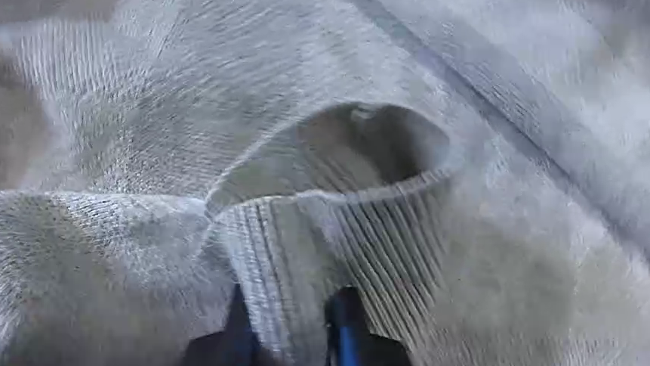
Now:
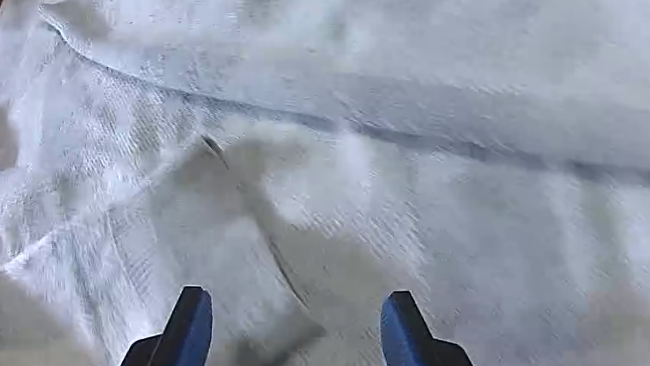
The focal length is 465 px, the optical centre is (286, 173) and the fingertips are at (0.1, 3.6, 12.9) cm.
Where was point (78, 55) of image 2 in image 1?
out of view
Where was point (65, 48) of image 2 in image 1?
out of view
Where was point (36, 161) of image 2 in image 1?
[163, 41]
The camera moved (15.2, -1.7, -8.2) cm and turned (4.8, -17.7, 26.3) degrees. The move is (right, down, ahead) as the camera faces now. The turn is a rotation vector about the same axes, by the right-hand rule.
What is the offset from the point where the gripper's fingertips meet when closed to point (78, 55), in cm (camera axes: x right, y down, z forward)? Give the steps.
In image 1: out of view, so can't triangulate
Estimated depth ≈ 28.4 cm
Right of the camera ≈ -14.1 cm
Down from the camera ≈ -7.9 cm
Offset = (right, down, depth) - fingertips = (-14.1, -7.9, 28.4) - (0.1, 3.6, 12.9) = (-14.2, -11.5, 15.5) cm
Between the fingers? no
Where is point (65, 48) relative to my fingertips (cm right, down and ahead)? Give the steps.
In image 1: out of view, so can't triangulate
Estimated depth ≈ 29.7 cm
Right of the camera ≈ -15.8 cm
Down from the camera ≈ -8.9 cm
Offset = (right, down, depth) - fingertips = (-15.8, -8.9, 29.7) - (0.1, 3.6, 12.9) = (-15.9, -12.5, 16.8) cm
Between the fingers? no
